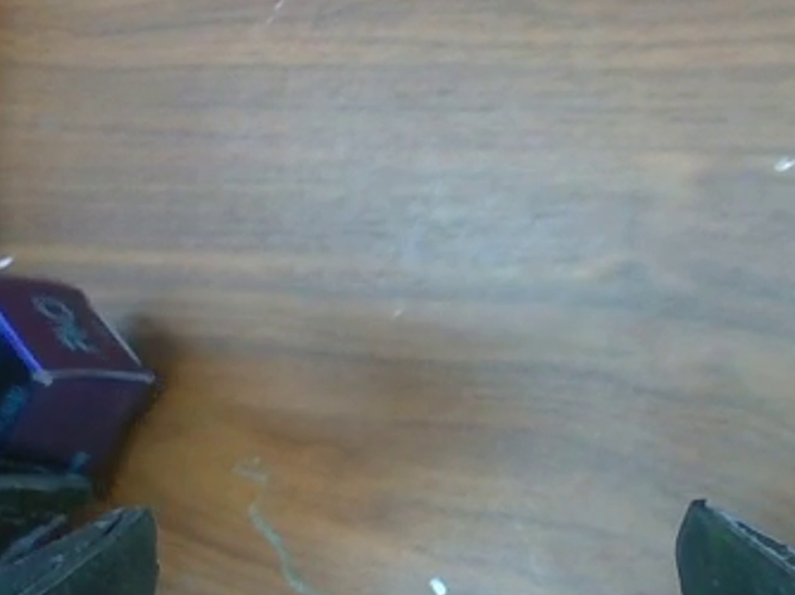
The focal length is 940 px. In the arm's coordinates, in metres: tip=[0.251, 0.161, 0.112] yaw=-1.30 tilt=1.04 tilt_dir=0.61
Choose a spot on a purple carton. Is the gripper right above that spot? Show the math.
Purple carton: at (32, 379)
Spot straight below the gripper: (614, 509)
Error right in the picture ≈ -0.145 m
Error up in the picture ≈ 0.034 m
Picture right, in the arm's axes = (cos(yaw), sin(yaw)) = (cos(-1.30), sin(-1.30)) = (0.267, -0.964)
Picture up, in the arm's axes = (-sin(yaw), cos(yaw)) = (0.964, 0.267)
Move = error right * picture right + error up * picture up = -0.145 * (0.267, -0.964) + 0.034 * (0.964, 0.267) = (-0.006, 0.149) m
Target = tip + move = (0.251, 0.161) + (-0.006, 0.149) = (0.245, 0.310) m
Distance to move = sqrt((-0.006)^2 + 0.149^2) = 0.149 m
Lined up (within 0.02 m)? 0.149 >= 0.02, so no
